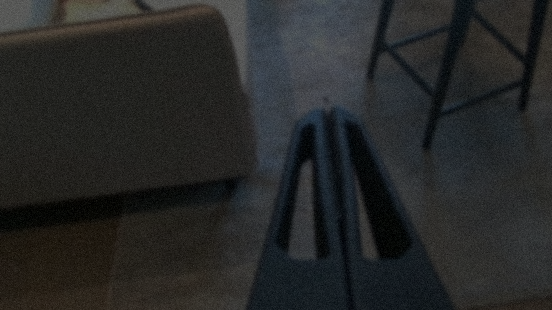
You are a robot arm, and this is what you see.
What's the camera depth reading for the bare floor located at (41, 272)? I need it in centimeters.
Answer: Somewhere near 125 centimetres.
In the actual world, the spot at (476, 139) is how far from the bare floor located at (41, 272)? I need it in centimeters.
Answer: Around 134 centimetres.
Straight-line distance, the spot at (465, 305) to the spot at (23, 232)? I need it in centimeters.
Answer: About 125 centimetres.
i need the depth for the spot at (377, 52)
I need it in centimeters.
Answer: Approximately 146 centimetres.
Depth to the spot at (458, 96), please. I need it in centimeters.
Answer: It's 146 centimetres away.
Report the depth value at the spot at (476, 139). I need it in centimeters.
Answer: 135 centimetres or so.
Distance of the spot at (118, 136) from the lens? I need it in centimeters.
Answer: 102 centimetres or so.
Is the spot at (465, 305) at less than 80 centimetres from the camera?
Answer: No
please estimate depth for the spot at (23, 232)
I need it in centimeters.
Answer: It's 133 centimetres away.
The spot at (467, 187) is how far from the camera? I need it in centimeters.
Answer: It's roughly 125 centimetres from the lens.
